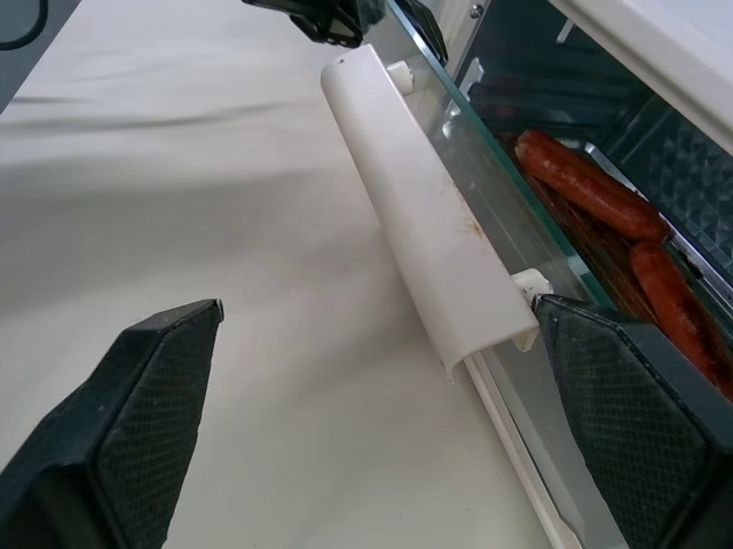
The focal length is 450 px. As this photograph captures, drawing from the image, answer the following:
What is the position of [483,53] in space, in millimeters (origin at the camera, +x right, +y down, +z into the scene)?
(65, -117, 237)

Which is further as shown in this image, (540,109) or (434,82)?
(540,109)

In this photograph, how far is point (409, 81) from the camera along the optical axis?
160 millimetres

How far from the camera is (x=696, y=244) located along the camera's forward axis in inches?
10.52

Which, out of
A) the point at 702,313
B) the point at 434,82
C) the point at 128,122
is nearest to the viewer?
the point at 434,82

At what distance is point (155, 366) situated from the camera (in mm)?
68

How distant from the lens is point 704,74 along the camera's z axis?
11.7cm

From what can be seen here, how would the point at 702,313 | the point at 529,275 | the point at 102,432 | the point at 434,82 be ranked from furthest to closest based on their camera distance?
the point at 702,313, the point at 434,82, the point at 529,275, the point at 102,432

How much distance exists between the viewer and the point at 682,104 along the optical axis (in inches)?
4.88

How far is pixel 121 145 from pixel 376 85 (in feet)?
0.740

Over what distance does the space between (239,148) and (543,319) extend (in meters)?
0.275

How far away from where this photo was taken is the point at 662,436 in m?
0.061

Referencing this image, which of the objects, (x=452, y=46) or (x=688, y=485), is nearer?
(x=688, y=485)

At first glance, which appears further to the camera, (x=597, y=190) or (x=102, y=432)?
(x=597, y=190)

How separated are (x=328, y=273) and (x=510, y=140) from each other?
0.134m

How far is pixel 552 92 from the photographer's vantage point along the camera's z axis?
0.867 ft

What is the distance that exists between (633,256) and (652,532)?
0.204 metres

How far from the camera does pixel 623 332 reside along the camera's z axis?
0.234 feet

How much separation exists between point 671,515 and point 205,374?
81 millimetres

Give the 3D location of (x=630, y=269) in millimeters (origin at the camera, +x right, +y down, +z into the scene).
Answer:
(141, -2, 234)

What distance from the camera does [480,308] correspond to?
10.2 cm

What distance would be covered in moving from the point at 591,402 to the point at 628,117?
0.274 meters

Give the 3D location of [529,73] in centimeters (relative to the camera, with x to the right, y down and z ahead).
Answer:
(9.4, -11.2, 25.0)
